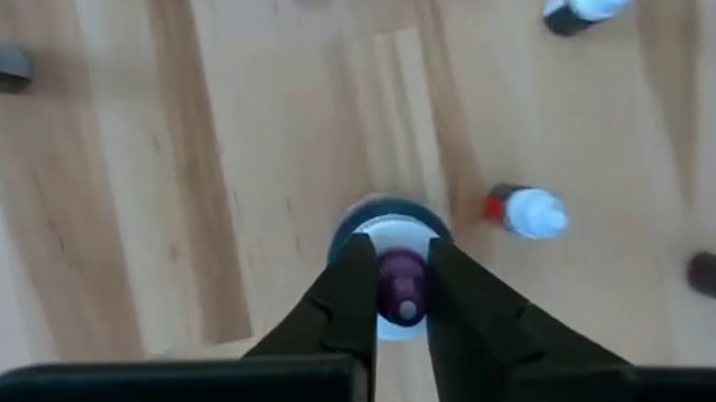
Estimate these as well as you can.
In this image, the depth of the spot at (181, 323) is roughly 20 centimetres.
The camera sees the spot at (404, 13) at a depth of 20 centimetres.
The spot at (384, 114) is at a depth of 20 centimetres.
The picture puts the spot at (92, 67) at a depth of 19 centimetres.
